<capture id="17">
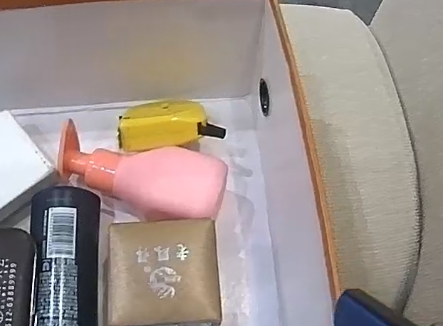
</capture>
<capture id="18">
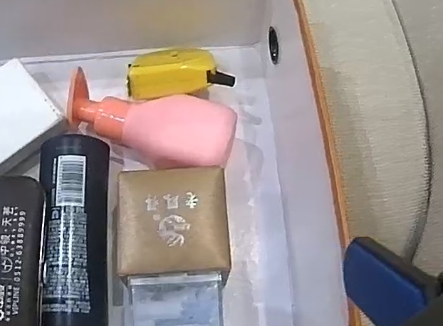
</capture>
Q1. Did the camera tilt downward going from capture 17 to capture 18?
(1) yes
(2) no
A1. 1

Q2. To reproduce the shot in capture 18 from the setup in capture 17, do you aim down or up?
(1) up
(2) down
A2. 2

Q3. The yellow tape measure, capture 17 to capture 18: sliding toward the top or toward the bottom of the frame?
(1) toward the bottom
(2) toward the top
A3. 2

